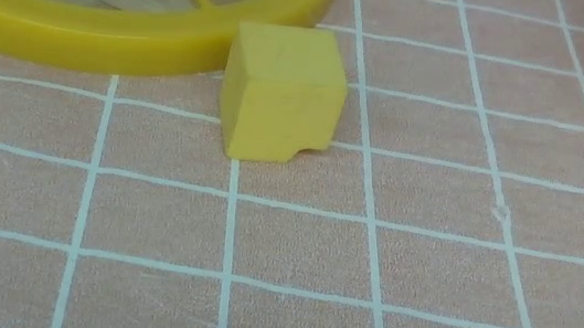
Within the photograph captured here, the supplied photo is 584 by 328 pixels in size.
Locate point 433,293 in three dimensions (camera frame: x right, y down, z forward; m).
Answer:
(0.045, 0.042, 0.327)

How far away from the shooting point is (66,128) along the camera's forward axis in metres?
0.340

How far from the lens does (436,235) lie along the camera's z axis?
0.350m

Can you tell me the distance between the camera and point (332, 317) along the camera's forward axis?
1.003 ft

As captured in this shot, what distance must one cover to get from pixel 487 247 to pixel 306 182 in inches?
2.54

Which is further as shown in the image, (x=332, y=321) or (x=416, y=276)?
(x=416, y=276)

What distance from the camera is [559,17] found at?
489mm

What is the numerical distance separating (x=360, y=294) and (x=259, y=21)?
0.125 meters

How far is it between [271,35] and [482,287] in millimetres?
111

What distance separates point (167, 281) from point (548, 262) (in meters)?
0.135

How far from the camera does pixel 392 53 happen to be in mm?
431

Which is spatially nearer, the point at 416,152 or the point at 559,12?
the point at 416,152

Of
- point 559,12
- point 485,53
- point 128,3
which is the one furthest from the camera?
point 559,12

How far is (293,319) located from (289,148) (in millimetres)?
75

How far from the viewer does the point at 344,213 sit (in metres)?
0.345

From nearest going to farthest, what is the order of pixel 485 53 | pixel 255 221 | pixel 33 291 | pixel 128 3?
pixel 33 291, pixel 255 221, pixel 128 3, pixel 485 53

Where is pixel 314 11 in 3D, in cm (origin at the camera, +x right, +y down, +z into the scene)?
(0.8, -6.1, 41.9)

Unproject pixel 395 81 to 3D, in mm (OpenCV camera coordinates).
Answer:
(41, -33, 417)

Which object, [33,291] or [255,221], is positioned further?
[255,221]

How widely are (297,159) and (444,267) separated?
6.4 cm

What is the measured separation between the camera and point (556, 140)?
411 millimetres

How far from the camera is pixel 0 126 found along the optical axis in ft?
1.088

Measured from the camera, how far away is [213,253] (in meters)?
0.313
